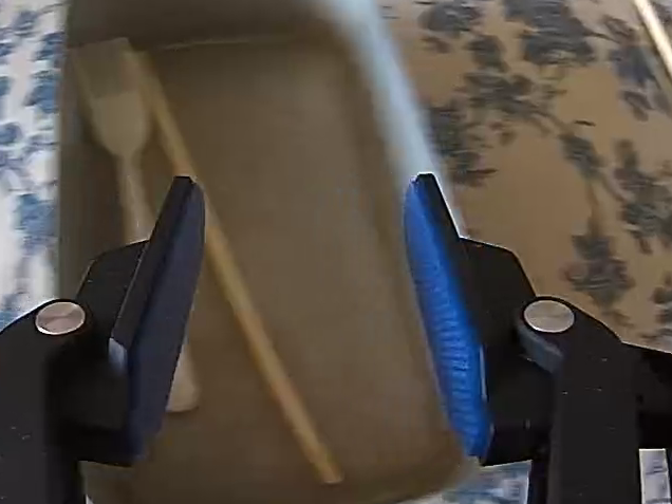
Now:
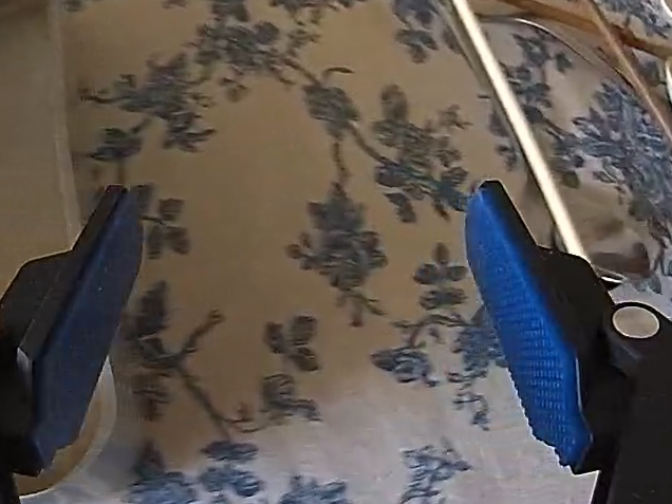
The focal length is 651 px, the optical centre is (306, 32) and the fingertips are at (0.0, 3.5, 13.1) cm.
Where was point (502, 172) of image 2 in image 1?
out of view
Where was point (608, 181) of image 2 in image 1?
out of view
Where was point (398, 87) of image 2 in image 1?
[630, 140]
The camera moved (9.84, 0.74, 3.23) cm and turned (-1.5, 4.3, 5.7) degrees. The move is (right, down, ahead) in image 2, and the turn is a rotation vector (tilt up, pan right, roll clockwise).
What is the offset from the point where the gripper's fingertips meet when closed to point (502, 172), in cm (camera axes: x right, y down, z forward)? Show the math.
Match in image 1: out of view, so can't triangulate
Depth by eye ≈ 23.4 cm
Right of the camera ≈ 7.4 cm
Down from the camera ≈ 5.3 cm
Offset = (right, down, depth) - fingertips = (7.4, 5.3, 23.4) - (0.0, 3.5, 13.1) = (7.4, 1.8, 10.3) cm
Would the fingertips close on that exact spot? no
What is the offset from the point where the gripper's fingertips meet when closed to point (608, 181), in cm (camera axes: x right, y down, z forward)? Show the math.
Match in image 1: out of view, so can't triangulate
Depth by eye ≈ 23.3 cm
Right of the camera ≈ 11.9 cm
Down from the camera ≈ 5.9 cm
Offset = (right, down, depth) - fingertips = (11.9, 5.9, 23.3) - (0.0, 3.5, 13.1) = (11.9, 2.4, 10.2) cm
Would the fingertips close on that exact spot? no
